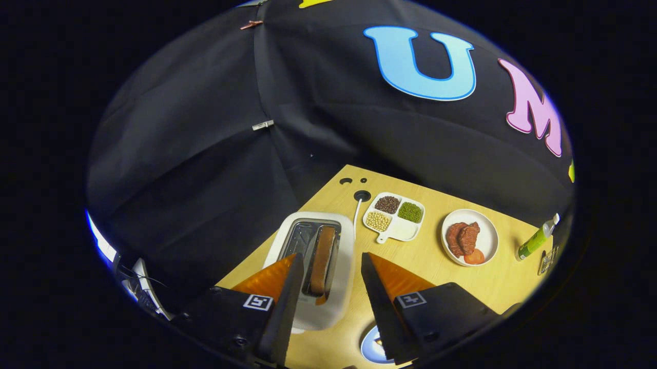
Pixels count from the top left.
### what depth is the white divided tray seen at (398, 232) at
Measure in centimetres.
40.5 centimeters

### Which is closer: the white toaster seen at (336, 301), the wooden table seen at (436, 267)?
The white toaster

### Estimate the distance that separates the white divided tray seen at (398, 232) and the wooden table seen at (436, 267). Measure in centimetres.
15.1 centimeters

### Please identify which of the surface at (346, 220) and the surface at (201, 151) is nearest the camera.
The surface at (346, 220)

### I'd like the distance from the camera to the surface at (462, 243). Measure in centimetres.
31.9 centimeters

